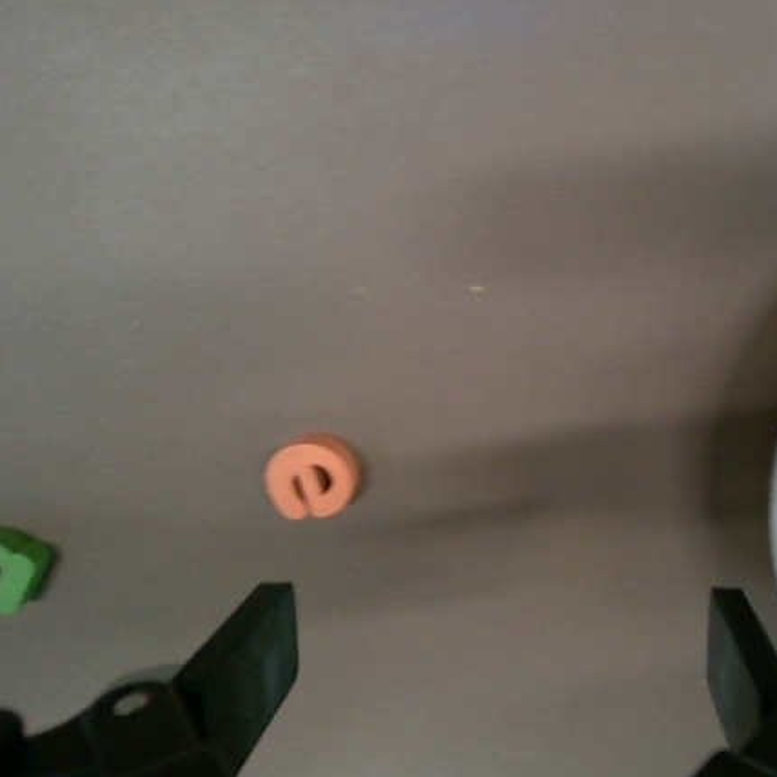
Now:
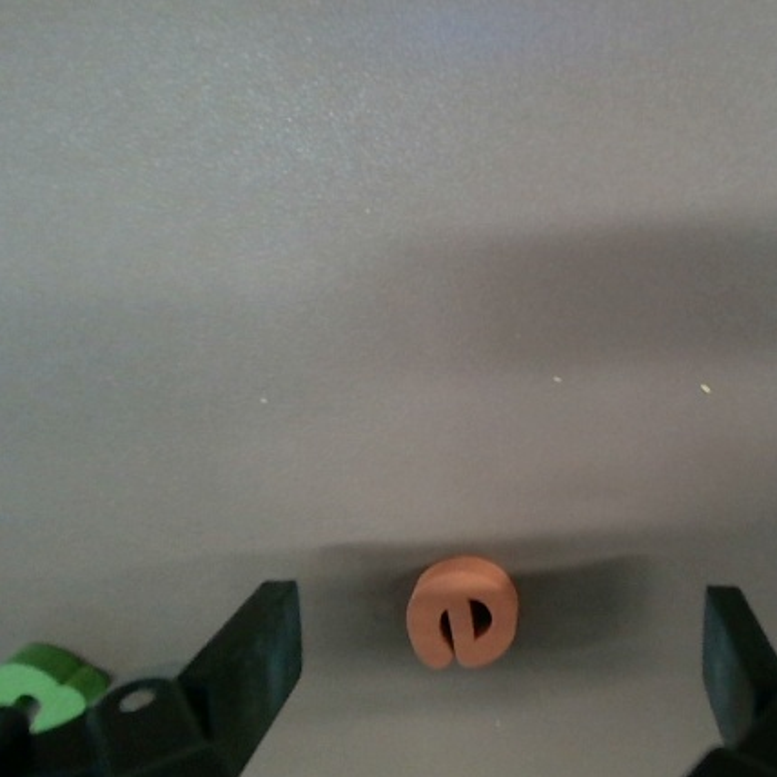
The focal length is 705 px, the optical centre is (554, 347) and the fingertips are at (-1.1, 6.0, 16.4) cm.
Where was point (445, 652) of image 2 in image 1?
[298, 505]
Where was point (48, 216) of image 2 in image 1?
out of view
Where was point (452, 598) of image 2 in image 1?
[301, 465]
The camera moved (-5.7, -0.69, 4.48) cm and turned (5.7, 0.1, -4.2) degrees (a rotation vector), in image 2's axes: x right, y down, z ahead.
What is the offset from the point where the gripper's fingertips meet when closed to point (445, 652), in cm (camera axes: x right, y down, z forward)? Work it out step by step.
In image 1: (298, 505)
Lens distortion: small
Corrected for the turn = (298, 505) rotated by (-5.7, -0.1, 4.2) degrees = (276, 561)
Parallax in x = 276 - 445 = -169 px
Pixels from centre = 276 - 554 = -278 px
Depth = (focal length * move right - pixels from centre * move ahead) / parallax = (705 * (-5.7) - (-278) * 4.48) / (-169) = (-4018.5 - (-1245.44)) / (-169) = -2773.06 / (-169) = 16.4 cm
Right of the camera = (x - centre x) * depth / focal length = (445 - 554) * 16.4 / 705 = -2.5 cm
Down from the camera = (y - centre y) * depth / focal length = (652 - 347) * 16.4 / 705 = 7.1 cm
Offset = (right, down, depth) - fingertips = (-2.5, 7.1, 16.4) - (-1.1, 6.0, 16.4) = (-1.4, 1.1, 0.0) cm
Between the fingers? maybe
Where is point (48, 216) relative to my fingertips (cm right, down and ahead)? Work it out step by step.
In image 1: out of view, so can't triangulate
Depth by eye ~ 15.1 cm
Right of the camera ~ -11.0 cm
Down from the camera ~ -2.8 cm
Offset = (right, down, depth) - fingertips = (-11.0, -2.8, 15.1) - (-1.1, 6.0, 16.4) = (-9.9, -8.8, -1.3) cm
Between the fingers? no
